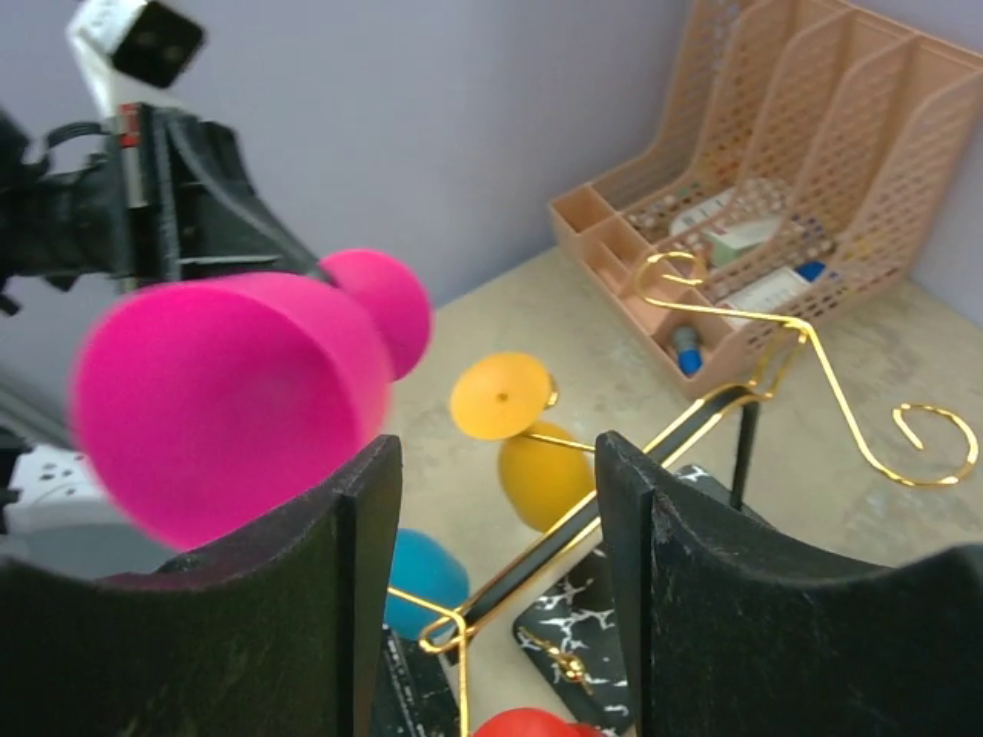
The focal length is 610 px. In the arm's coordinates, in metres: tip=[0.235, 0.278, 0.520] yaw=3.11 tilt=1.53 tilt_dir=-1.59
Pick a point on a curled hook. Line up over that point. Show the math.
Curled hook: pixel (804, 329)
Spot straight below the gripper: (634, 716)
Gap right in the image ≈ 0.157 m
Gap up in the image ≈ 0.189 m
Image right, in the arm's axes = (cos(yaw), sin(yaw)) = (cos(3.11), sin(3.11)) = (-1.000, 0.032)
Image up, in the arm's axes = (-sin(yaw), cos(yaw)) = (-0.032, -1.000)
Move = gap right * image right + gap up * image up = 0.157 * (-1.000, 0.032) + 0.189 * (-0.032, -1.000) = (-0.163, -0.184) m
Target = tip + move = (0.235, 0.278) + (-0.163, -0.184) = (0.072, 0.094) m
Length of the move = sqrt((-0.163)^2 + (-0.184)^2) = 0.246 m
Lined up already (within 0.02 m)? 0.246 >= 0.02, so no
